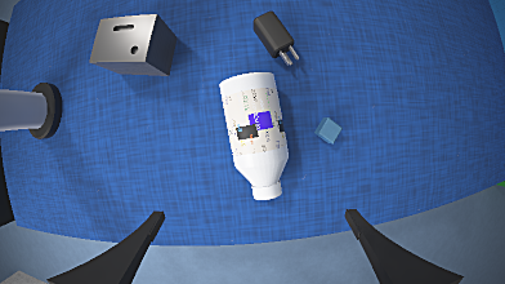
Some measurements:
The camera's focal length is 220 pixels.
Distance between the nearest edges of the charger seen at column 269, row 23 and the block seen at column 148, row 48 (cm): 9.3cm
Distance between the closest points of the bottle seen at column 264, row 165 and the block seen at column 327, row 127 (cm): 3.8cm
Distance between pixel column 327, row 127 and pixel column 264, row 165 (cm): 8.6cm
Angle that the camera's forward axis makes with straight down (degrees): 3°
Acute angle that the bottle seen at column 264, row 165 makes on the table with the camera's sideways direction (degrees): 79°
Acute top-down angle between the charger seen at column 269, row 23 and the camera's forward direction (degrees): 26°
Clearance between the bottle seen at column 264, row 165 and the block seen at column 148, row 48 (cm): 6.9cm
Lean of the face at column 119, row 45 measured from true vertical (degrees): 90°
